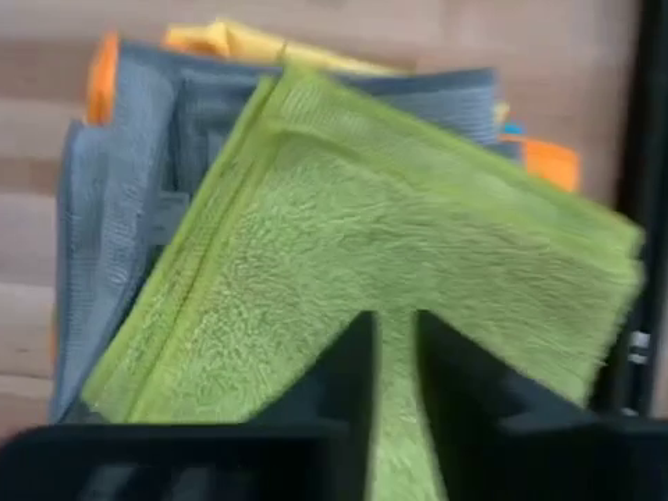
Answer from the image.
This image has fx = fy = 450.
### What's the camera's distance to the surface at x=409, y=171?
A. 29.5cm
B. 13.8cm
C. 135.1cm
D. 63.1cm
B. 13.8cm

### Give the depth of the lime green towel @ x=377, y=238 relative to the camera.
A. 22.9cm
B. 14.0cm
B. 14.0cm

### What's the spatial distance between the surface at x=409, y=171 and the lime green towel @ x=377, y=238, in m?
0.023m

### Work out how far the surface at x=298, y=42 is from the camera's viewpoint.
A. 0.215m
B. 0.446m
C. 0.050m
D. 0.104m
A. 0.215m

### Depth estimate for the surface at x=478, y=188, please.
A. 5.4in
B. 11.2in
A. 5.4in

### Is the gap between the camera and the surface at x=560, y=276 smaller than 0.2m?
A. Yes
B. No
A. Yes

